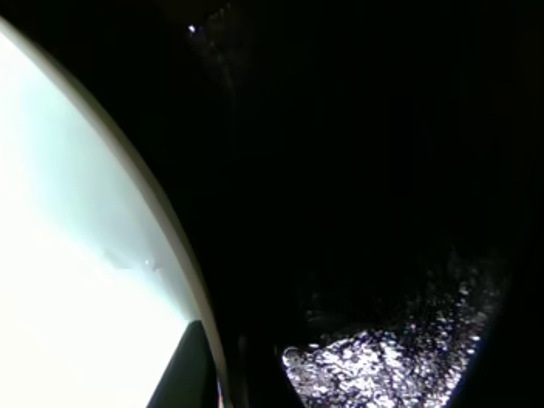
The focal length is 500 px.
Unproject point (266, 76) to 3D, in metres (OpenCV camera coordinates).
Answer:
(-0.001, -0.020, 0.079)

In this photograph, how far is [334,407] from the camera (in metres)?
0.10

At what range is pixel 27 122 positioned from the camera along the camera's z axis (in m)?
0.09

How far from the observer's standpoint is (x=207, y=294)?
94 millimetres

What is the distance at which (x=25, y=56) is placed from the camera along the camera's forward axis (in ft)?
0.28

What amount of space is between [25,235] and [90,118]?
0.099ft

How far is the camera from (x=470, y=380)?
97 millimetres

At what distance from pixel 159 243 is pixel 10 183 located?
33 millimetres

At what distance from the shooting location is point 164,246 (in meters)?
0.09

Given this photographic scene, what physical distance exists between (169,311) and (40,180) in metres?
0.04

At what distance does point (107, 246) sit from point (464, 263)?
65mm

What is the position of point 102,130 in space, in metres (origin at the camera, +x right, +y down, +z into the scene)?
(-0.031, -0.013, 0.088)

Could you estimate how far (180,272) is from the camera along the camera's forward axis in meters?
0.09

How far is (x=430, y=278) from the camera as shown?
0.302ft

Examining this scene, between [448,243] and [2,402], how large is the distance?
0.10m

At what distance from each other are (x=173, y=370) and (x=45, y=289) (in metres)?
0.04

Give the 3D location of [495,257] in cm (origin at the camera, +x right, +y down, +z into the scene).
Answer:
(3.7, 0.9, 8.9)

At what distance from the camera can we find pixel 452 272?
0.09 m
